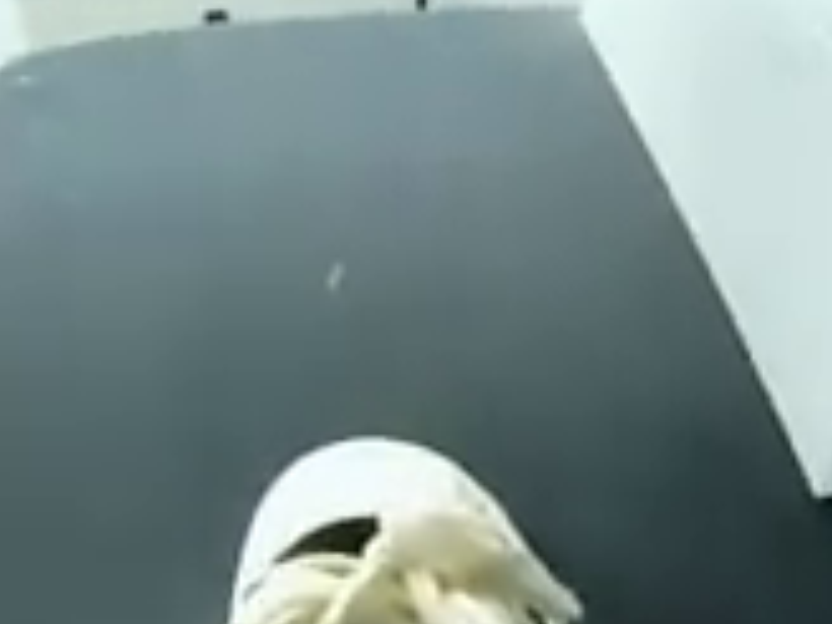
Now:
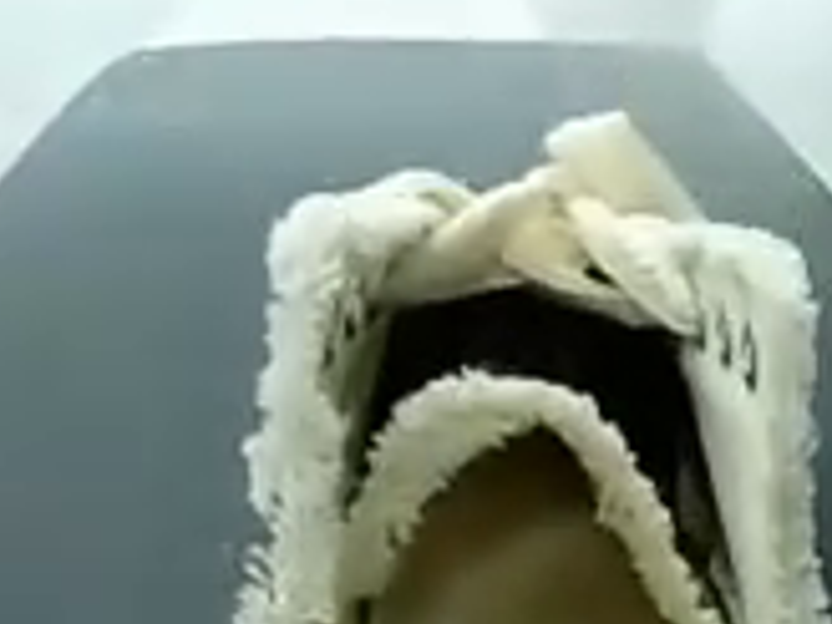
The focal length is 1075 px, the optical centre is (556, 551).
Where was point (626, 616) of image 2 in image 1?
out of view
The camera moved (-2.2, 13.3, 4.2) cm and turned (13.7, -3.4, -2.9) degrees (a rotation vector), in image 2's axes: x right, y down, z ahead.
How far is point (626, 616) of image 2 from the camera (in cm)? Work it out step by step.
Same point in image 1: out of view, so can't triangulate
Depth by eye ≈ 18.9 cm
